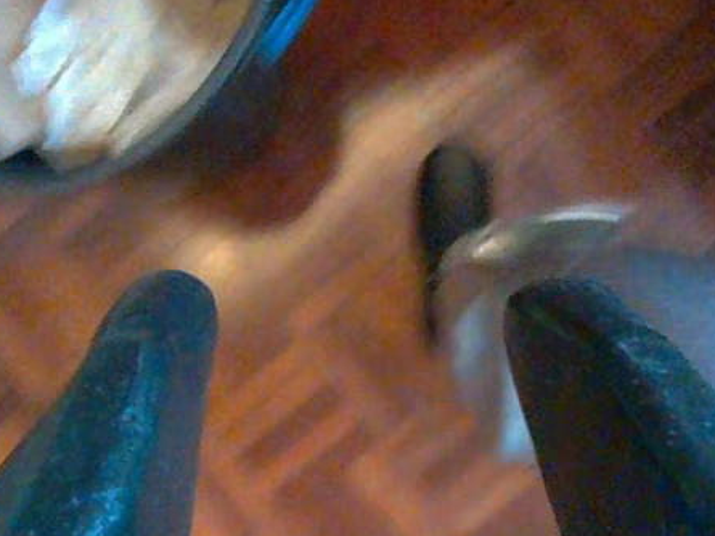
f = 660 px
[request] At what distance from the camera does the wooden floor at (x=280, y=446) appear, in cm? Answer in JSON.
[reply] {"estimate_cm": 62.5}
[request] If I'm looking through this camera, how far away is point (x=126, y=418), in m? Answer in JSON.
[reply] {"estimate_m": 0.061}
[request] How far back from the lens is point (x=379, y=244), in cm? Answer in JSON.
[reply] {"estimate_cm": 61.6}
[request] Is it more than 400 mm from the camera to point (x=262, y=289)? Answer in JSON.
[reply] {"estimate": true}
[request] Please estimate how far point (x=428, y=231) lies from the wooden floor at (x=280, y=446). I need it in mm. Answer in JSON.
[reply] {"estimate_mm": 253}
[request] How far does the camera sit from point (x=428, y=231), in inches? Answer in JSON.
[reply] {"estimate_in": 23.8}
